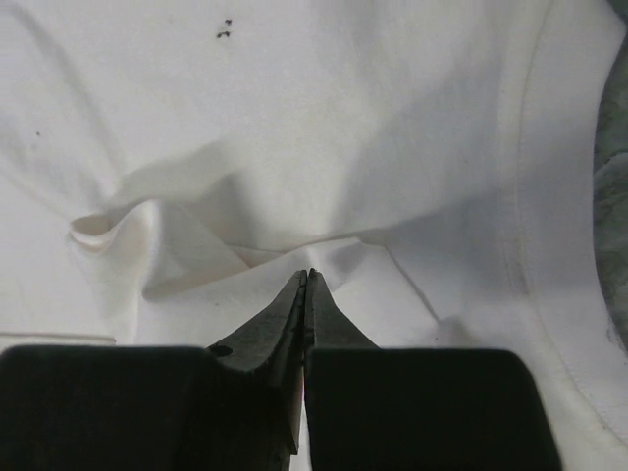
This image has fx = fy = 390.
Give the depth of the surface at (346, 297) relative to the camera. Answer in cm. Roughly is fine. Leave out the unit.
18

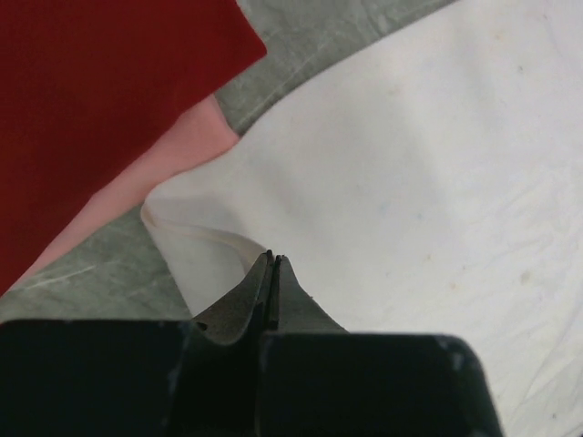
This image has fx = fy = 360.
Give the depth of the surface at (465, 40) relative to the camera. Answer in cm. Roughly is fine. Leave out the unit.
23

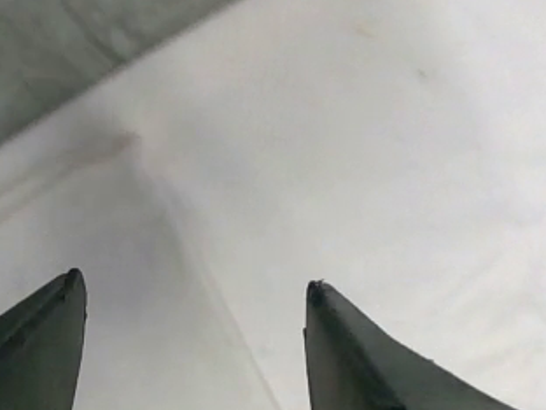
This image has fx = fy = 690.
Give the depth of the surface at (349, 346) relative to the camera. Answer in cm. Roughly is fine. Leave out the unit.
11

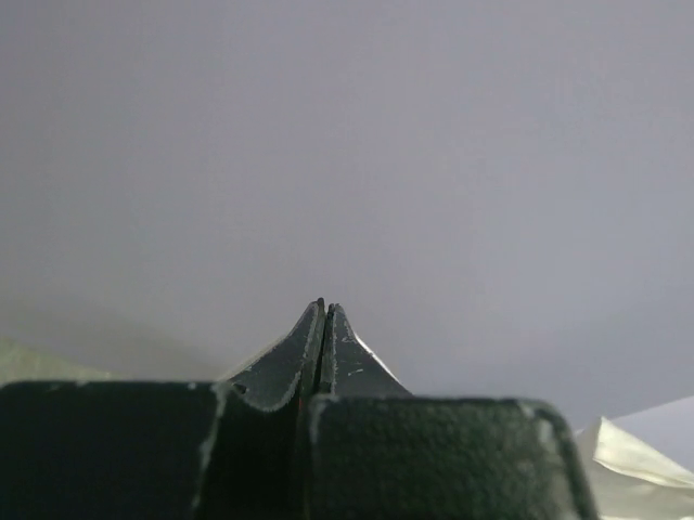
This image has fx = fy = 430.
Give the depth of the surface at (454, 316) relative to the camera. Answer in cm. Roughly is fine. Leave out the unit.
54

